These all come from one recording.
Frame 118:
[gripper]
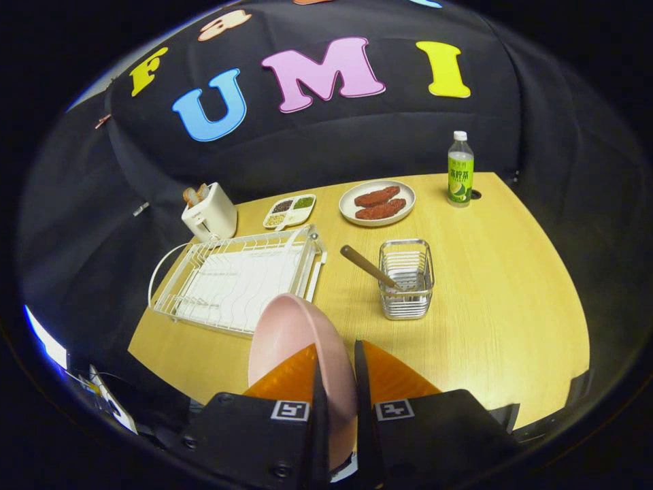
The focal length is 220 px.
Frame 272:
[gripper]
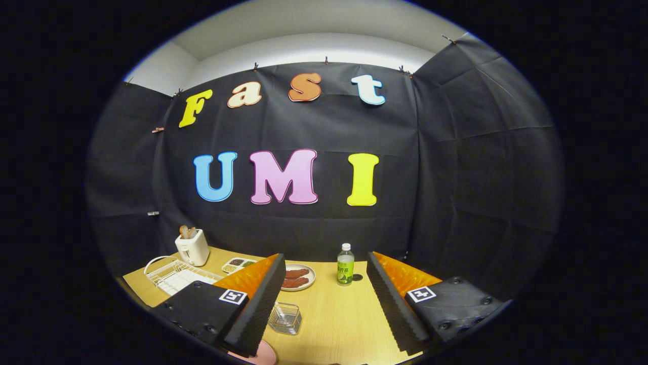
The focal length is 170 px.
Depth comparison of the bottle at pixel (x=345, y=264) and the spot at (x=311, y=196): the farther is the spot at (x=311, y=196).
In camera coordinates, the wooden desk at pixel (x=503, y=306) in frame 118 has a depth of 247 mm.
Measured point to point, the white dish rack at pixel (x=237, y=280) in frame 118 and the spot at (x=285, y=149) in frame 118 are 507 mm apart.
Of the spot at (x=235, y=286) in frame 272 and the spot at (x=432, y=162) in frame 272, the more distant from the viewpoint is the spot at (x=432, y=162) in frame 272.
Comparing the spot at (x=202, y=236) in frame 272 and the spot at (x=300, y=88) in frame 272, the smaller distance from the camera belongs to the spot at (x=202, y=236) in frame 272.
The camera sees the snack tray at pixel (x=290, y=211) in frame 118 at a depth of 625 mm.
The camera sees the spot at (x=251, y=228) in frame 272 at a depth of 779 mm.
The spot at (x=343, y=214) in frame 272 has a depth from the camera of 809 mm.
